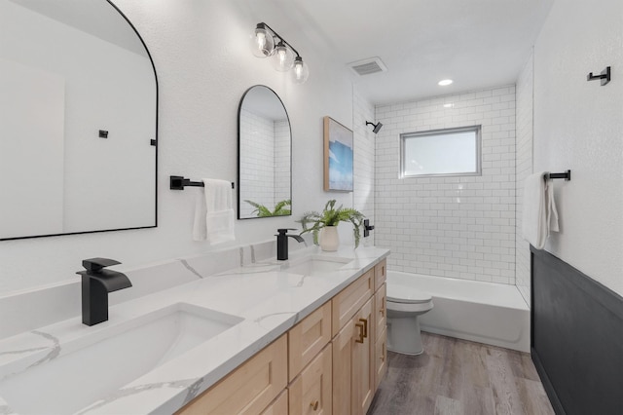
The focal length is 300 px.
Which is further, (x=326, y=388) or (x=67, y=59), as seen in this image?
(x=326, y=388)

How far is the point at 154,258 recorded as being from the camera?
1.15 meters

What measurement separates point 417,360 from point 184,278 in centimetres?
200

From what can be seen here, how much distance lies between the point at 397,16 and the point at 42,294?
7.46ft

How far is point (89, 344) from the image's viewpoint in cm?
75

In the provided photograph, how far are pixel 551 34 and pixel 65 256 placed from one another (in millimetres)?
2768

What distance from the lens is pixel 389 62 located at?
104 inches

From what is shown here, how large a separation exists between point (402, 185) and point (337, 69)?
5.34ft

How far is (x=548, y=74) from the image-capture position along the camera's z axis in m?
2.01

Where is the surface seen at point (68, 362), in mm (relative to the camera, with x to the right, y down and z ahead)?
(-563, 360, 706)

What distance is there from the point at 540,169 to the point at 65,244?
2775 millimetres

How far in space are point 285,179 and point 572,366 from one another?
6.05 ft

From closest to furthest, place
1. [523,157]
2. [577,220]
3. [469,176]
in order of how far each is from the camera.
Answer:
1. [577,220]
2. [523,157]
3. [469,176]

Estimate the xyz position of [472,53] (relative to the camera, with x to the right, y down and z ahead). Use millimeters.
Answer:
(1308, -1252, 2473)

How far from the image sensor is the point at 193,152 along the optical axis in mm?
1312

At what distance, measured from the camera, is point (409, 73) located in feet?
9.32

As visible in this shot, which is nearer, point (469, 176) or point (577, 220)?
point (577, 220)

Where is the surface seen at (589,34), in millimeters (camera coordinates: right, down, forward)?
(1270, -790, 1393)

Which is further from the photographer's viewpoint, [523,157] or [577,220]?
[523,157]

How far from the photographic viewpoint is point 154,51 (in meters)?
1.16

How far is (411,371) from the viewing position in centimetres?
224

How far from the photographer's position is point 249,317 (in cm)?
86

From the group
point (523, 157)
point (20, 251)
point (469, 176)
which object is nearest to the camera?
point (20, 251)
